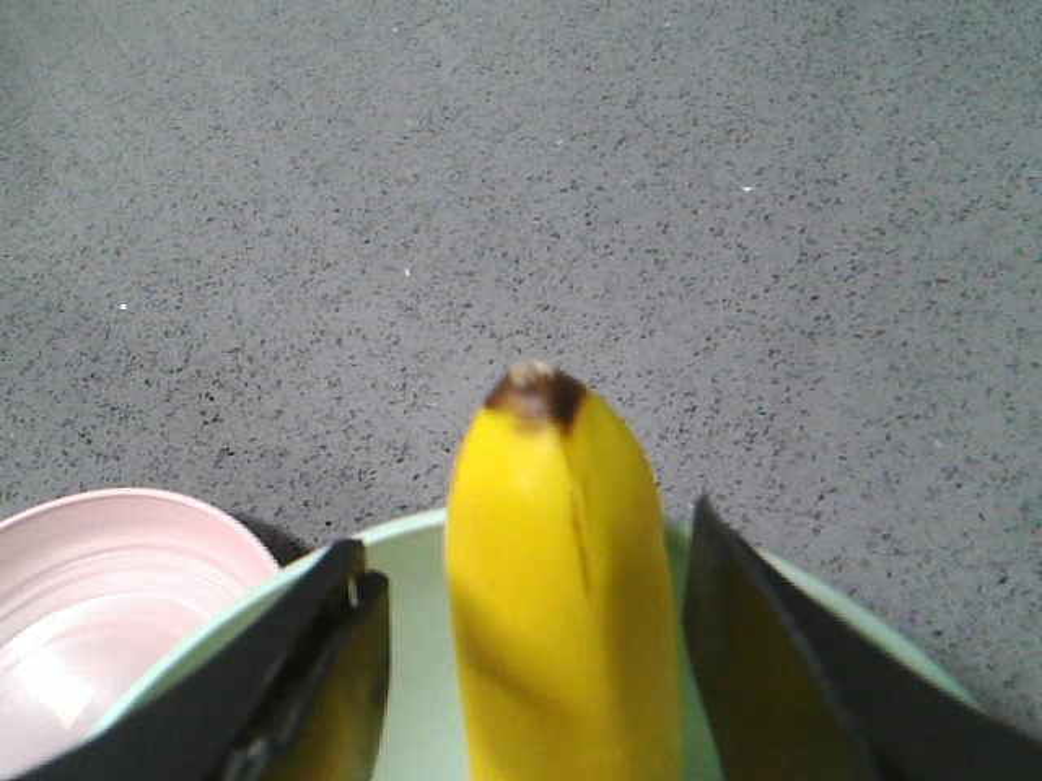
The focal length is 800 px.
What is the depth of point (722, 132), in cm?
36.2
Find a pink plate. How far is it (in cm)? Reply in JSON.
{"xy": [114, 573], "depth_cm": 29.2}
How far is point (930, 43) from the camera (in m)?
0.363
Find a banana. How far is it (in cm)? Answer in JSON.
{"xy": [556, 536], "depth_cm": 11.0}
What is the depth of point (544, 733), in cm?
11.8
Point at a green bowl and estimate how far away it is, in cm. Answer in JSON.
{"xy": [420, 749], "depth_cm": 20.0}
